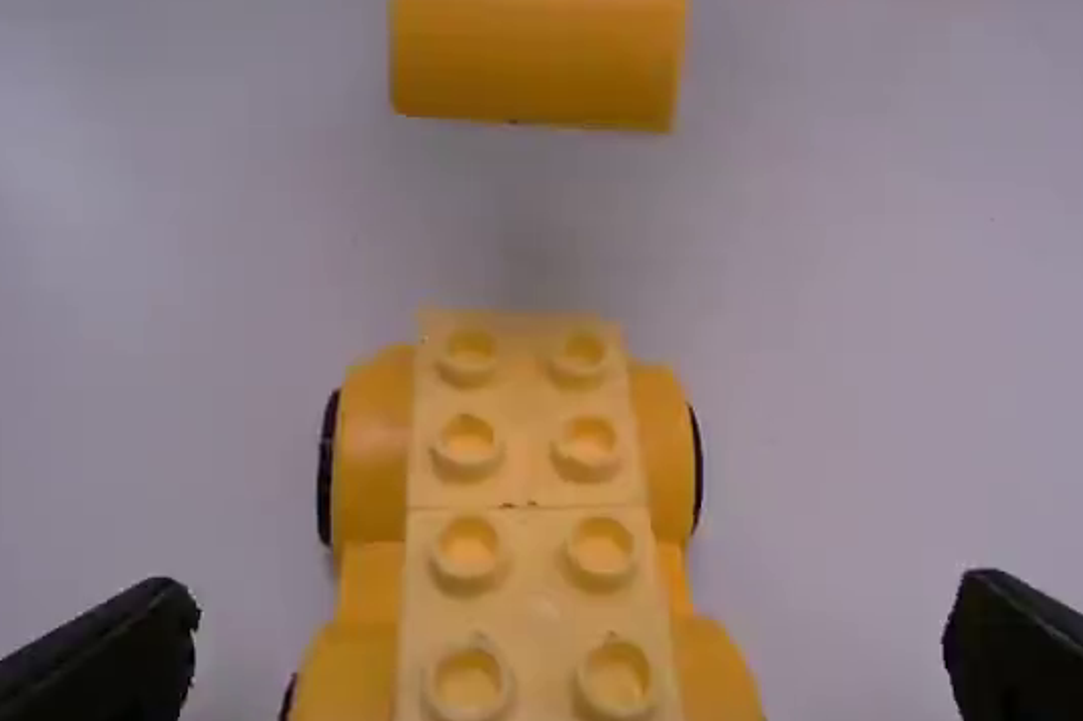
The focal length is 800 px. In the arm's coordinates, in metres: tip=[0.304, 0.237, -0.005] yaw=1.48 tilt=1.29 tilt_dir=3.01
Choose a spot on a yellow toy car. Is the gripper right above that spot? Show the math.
Yellow toy car: pixel (516, 653)
Spot straight below the gripper: (574, 626)
Gap right in the image ≈ -0.007 m
Gap up in the image ≈ -0.004 m
Image right, in the arm's axes = (cos(yaw), sin(yaw)) = (cos(1.48), sin(1.48)) = (0.091, 0.996)
Image up, in the arm's axes = (-sin(yaw), cos(yaw)) = (-0.996, 0.091)
Move = gap right * image right + gap up * image up = -0.007 * (0.091, 0.996) + (-0.004) * (-0.996, 0.091) = (0.003, -0.007) m
Goal = tip + move = (0.304, 0.237) + (0.003, -0.007) = (0.307, 0.230) m
Distance to move = sqrt(0.003^2 + (-0.007)^2) = 0.008 m
Lined up (within 0.02 m)? 0.008 < 0.02, so yes
